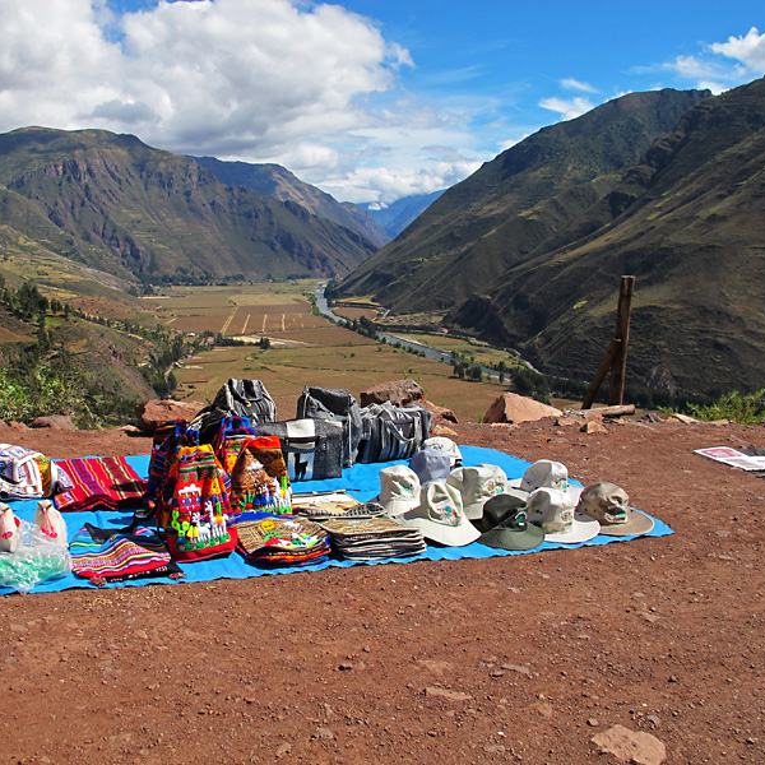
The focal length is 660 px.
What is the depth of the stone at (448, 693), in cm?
369.7
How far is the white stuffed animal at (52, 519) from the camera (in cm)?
510.9
